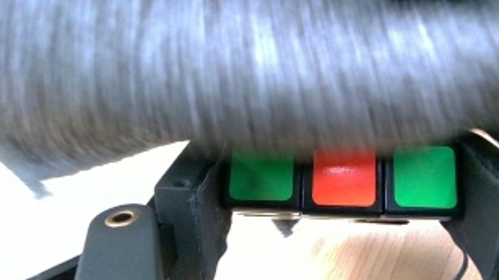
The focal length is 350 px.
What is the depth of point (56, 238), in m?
0.233
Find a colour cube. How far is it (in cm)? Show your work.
Pixel: (343, 178)
Endpoints: (225, 181), (459, 181)
Span in pixels = 459 - 225 = 234 px
Actual span ≈ 5.7 cm
Distance from the camera = focal length · actual span / span in pixels = 350 · 5.7 / 234 = 8.5 cm
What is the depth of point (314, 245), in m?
0.182
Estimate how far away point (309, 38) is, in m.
0.076
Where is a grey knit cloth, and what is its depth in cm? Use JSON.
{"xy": [280, 48], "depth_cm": 7.6}
